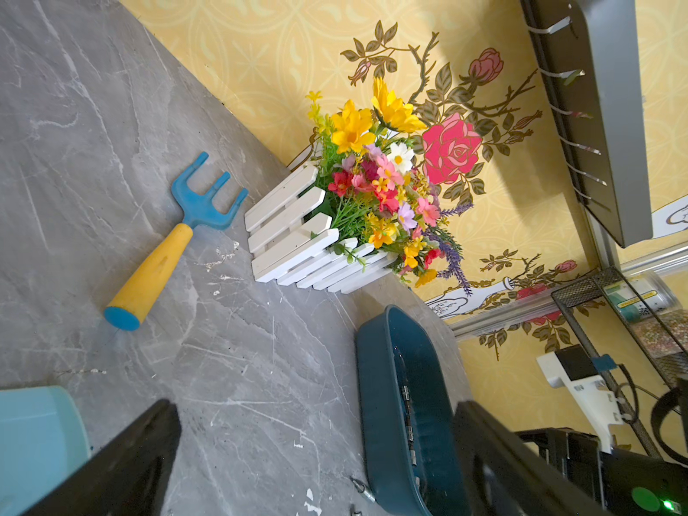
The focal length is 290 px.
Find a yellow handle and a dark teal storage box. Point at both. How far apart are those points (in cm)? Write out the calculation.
Yellow handle: at (125, 313), depth ≈ 20.2 cm
Dark teal storage box: at (409, 351), depth ≈ 51.3 cm
Offset across the image ≈ 32.7 cm
Depth offset = 51.3 - 20.2 = 31.1 cm
Straight-line distance = √(offset across the image² + depth offset²) = √(32.7² + 31.1²) = 45.1 cm
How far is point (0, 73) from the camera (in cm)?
22.5
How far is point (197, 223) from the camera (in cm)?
29.9
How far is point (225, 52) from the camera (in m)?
0.427
